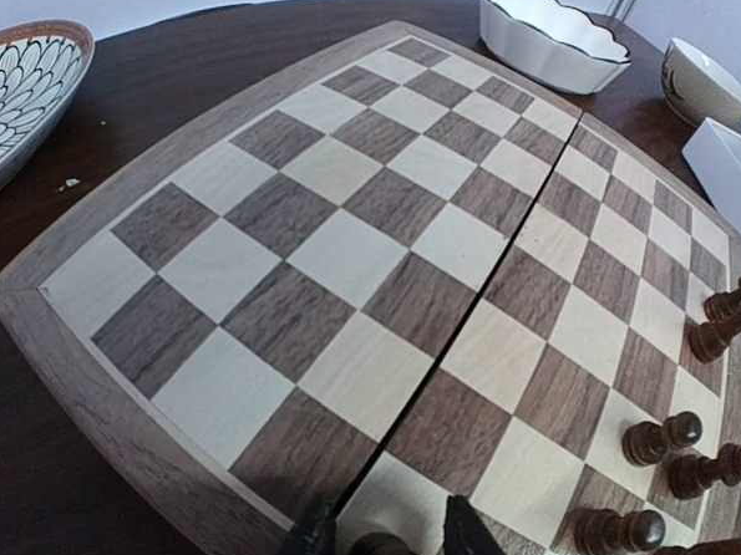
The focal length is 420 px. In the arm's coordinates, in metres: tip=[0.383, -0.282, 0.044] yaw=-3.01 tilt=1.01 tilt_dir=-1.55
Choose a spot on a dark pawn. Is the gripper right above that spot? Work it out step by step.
Dark pawn: at (646, 441)
Where the gripper would land: (385, 515)
Gap right in the image ≈ 0.085 m
Gap up in the image ≈ 0.017 m
Image right, in the arm's axes = (cos(yaw), sin(yaw)) = (cos(-3.01), sin(-3.01)) = (-0.991, -0.131)
Image up, in the arm's axes = (-sin(yaw), cos(yaw)) = (0.131, -0.991)
Move = gap right * image right + gap up * image up = 0.085 * (-0.991, -0.131) + 0.017 * (0.131, -0.991) = (-0.082, -0.028) m
New position = tip + move = (0.383, -0.282) + (-0.082, -0.028) = (0.301, -0.310) m
Length of the move = sqrt((-0.082)^2 + (-0.028)^2) = 0.087 m
Lined up (within 0.02 m)? 0.087 >= 0.02, so no
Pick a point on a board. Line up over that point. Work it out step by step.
Board: at (395, 284)
Where the gripper would land: (385, 515)
Gap right in the image ≈ 0.002 m
Gap up in the image ≈ 0.071 m
Image right, in the arm's axes = (cos(yaw), sin(yaw)) = (cos(-3.01), sin(-3.01)) = (-0.991, -0.131)
Image up, in the arm's axes = (-sin(yaw), cos(yaw)) = (0.131, -0.991)
Move = gap right * image right + gap up * image up = 0.002 * (-0.991, -0.131) + 0.071 * (0.131, -0.991) = (0.007, -0.071) m
New position = tip + move = (0.383, -0.282) + (0.007, -0.071) = (0.390, -0.353) m
Length of the move = sqrt(0.007^2 + (-0.071)^2) = 0.071 m
Lined up already (within 0.02 m)? 0.071 >= 0.02, so no
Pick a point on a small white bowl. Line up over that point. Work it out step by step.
Small white bowl: at (542, 36)
Where the gripper would land: (385, 515)
Gap right in the image ≈ 0.105 m
Gap up in the image ≈ 0.285 m
Image right, in the arm's axes = (cos(yaw), sin(yaw)) = (cos(-3.01), sin(-3.01)) = (-0.991, -0.131)
Image up, in the arm's axes = (-sin(yaw), cos(yaw)) = (0.131, -0.991)
Move = gap right * image right + gap up * image up = 0.105 * (-0.991, -0.131) + 0.285 * (0.131, -0.991) = (-0.067, -0.296) m
New position = tip + move = (0.383, -0.282) + (-0.067, -0.296) = (0.316, -0.578) m
Length of the move = sqrt((-0.067)^2 + (-0.296)^2) = 0.303 m
Lined up already (within 0.02 m)? 0.303 >= 0.02, so no
